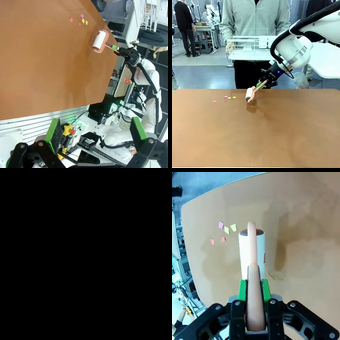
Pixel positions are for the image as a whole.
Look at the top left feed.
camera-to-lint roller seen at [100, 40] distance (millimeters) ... 657
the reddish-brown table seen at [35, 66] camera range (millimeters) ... 427
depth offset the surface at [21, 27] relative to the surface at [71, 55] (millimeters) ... -271
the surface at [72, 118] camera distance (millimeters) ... 1025
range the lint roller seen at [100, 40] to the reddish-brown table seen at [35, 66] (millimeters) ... 388
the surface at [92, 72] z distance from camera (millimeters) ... 873
